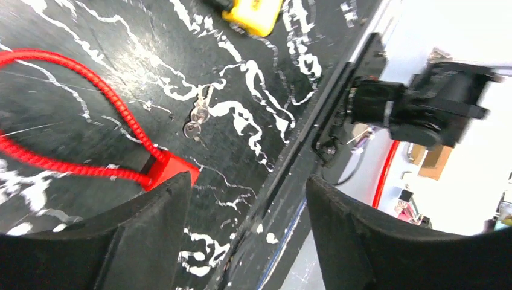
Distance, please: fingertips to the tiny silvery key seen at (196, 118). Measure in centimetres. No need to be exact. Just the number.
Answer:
9
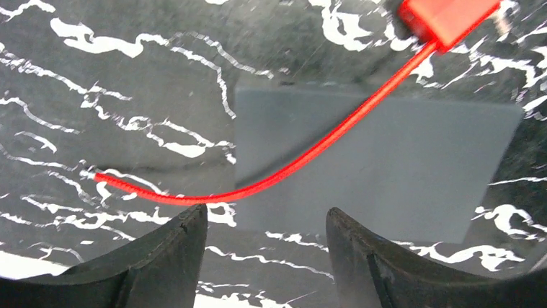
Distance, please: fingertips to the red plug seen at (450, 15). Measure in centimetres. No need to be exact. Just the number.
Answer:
13
